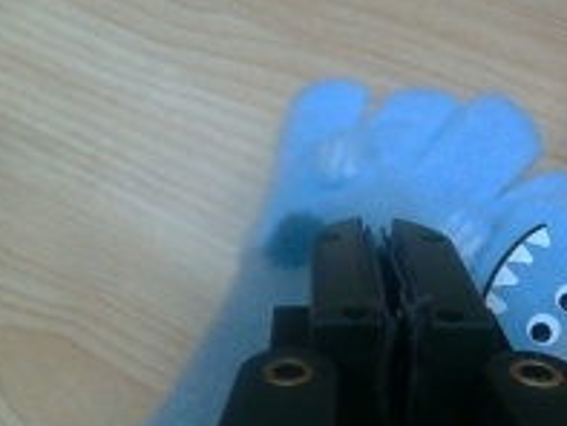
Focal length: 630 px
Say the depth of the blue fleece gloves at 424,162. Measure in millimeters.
114
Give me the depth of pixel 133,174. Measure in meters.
0.189
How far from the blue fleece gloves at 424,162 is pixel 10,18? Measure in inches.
6.9
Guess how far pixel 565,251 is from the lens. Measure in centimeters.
9.8
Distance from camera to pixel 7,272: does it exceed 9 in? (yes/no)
No
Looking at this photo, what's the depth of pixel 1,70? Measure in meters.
0.213
